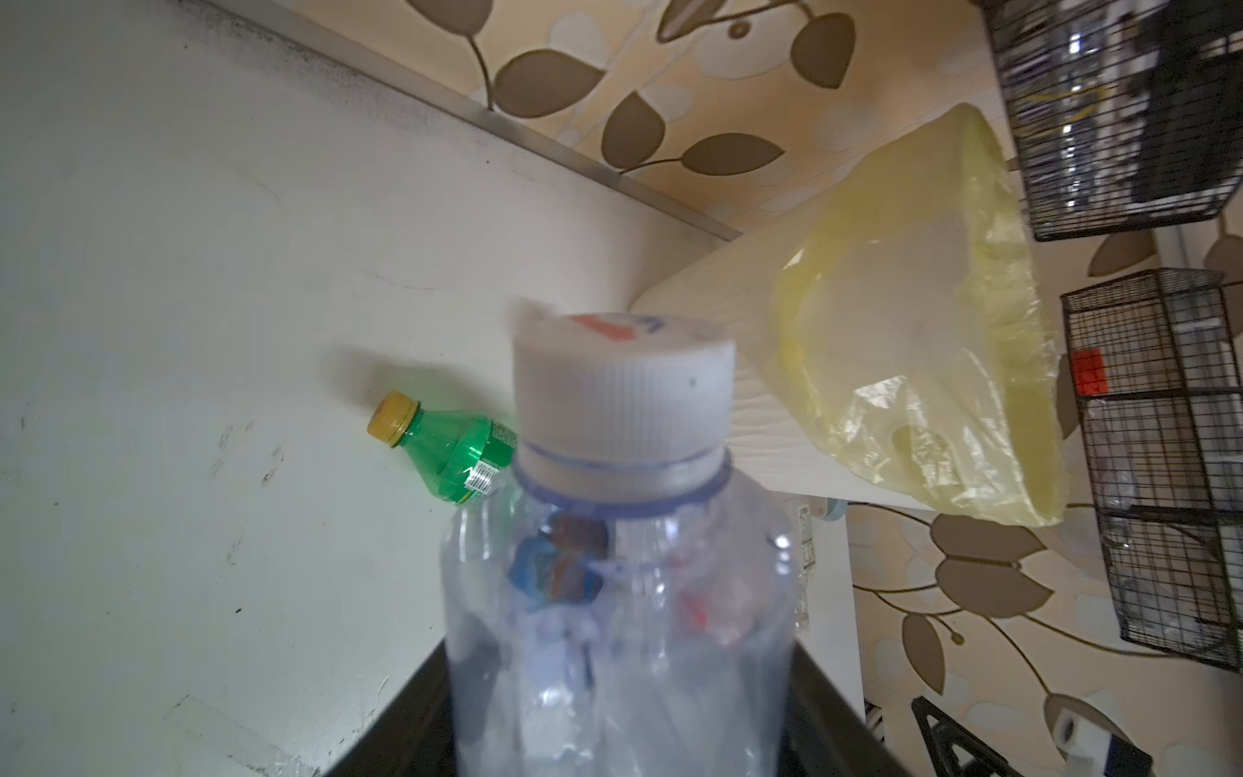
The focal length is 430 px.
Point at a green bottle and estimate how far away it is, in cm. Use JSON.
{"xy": [459, 446], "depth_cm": 28.3}
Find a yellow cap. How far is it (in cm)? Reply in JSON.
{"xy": [395, 414], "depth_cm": 26.9}
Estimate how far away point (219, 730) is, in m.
0.23
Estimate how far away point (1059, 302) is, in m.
0.52
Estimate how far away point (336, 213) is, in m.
0.30
